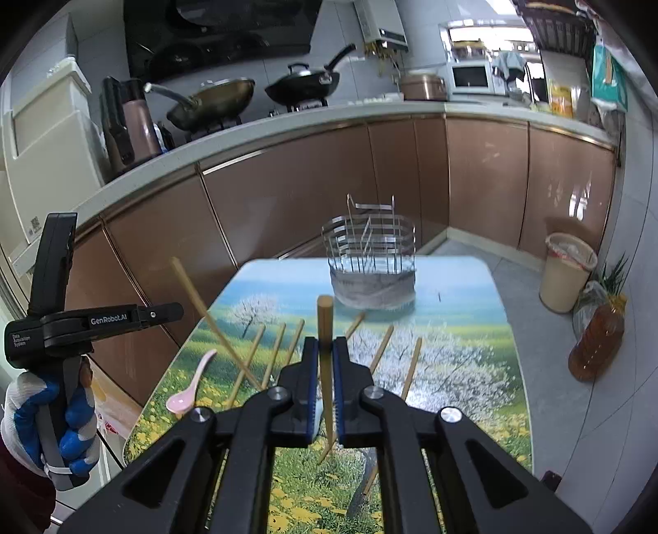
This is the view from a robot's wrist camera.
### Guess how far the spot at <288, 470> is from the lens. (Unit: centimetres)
~23.2 cm

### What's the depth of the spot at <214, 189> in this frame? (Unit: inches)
~20.9 in

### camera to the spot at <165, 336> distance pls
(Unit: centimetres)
~57.0 cm

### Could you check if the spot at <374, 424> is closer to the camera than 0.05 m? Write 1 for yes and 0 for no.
0

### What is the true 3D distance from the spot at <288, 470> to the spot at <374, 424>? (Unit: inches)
~9.9 in

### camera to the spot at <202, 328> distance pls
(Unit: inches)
~18.5 in

